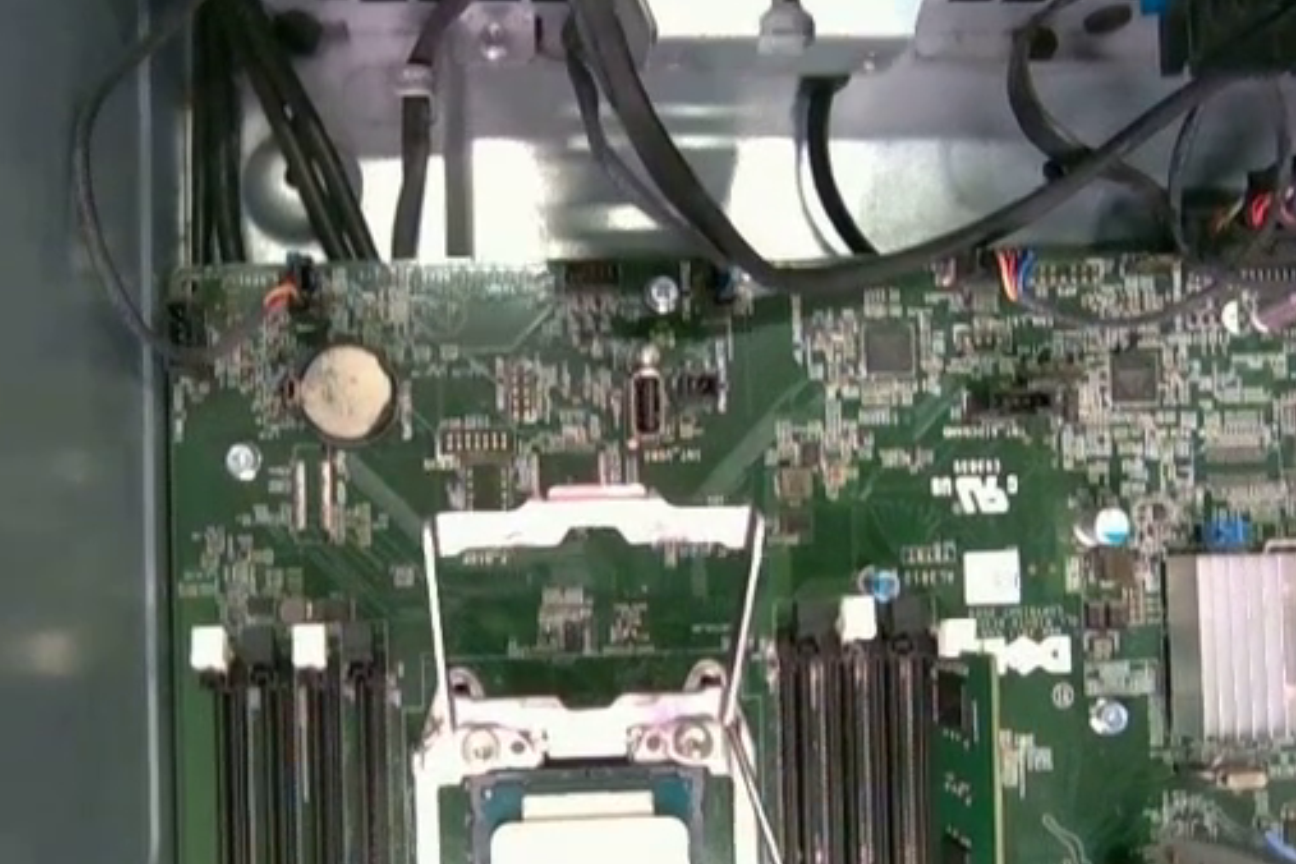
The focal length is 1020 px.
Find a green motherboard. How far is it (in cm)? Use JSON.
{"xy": [893, 522], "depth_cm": 23.1}
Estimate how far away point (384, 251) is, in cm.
24.3
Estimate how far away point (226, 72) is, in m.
0.241
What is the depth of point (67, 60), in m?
0.183
